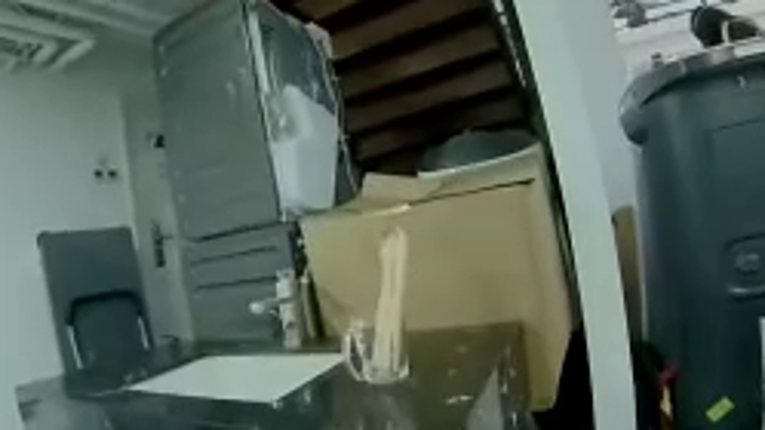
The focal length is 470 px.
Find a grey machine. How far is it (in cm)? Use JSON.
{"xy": [247, 90], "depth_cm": 149.2}
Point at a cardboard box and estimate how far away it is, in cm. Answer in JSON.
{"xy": [486, 262], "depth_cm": 85.9}
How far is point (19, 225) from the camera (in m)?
2.504
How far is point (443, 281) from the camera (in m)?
0.908
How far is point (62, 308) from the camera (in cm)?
245.6
